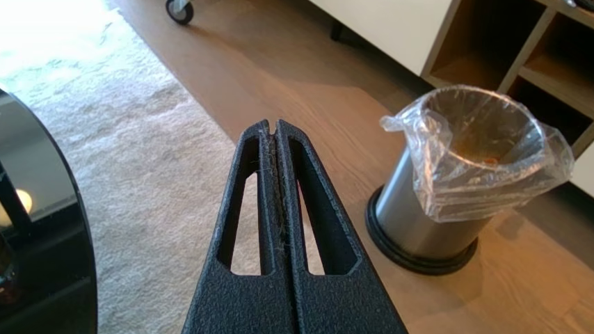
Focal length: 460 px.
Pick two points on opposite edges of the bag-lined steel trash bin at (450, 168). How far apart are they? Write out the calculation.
Real size ≈ 36.8 cm
Edge pixels: (371, 234), (525, 107)
Apparent size = √((525 - 371)² + (234 - 107)²) = 200 px
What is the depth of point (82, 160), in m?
1.065
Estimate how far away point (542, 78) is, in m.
0.886
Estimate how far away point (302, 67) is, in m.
1.349
